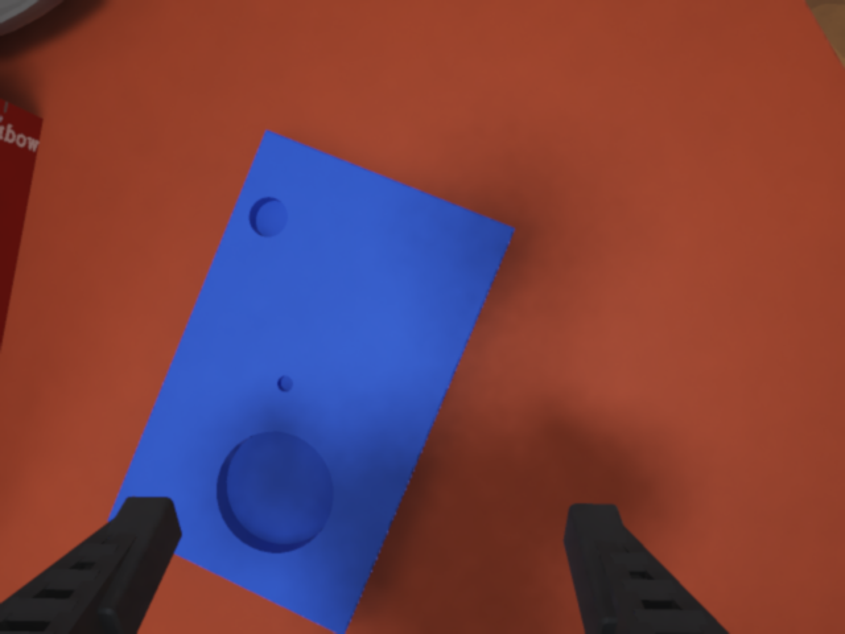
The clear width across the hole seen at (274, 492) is 3.6 centimeters.
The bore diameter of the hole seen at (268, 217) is 1.2 centimeters.
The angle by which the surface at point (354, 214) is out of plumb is 90 deg.
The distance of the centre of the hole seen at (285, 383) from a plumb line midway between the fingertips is 4.2 centimeters.
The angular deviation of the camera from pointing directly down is 6 deg.
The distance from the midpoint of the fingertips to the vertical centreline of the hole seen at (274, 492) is 4.4 centimeters.
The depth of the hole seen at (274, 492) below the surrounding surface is 0.7 centimeters.
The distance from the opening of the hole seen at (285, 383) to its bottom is 0.3 centimeters.
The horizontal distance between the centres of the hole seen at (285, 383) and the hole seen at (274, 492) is 3.2 centimeters.
